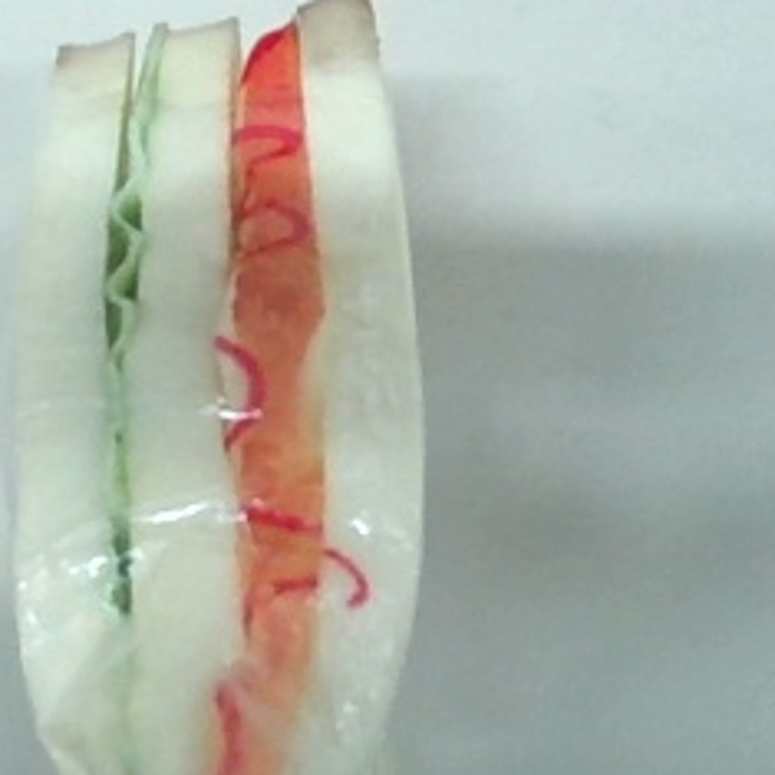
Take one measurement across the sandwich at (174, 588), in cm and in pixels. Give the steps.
Real size ≈ 4.0 cm
Edge pixels: (14, 588), (417, 588)
Size in pixels = 417 − 14 = 403 px
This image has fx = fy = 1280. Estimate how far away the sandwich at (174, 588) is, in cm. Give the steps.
Depth = focal length × real size / size in pixels = 1280 × 4.0 / 403 = 12.7 cm
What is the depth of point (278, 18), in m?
0.242
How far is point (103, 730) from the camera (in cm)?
12.3
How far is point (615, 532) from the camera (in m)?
0.274
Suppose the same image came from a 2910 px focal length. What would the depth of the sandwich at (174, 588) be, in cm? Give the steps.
Depth = focal length × real size / size in pixels = 2910 × 4.0 / 403 = 28.9 cm
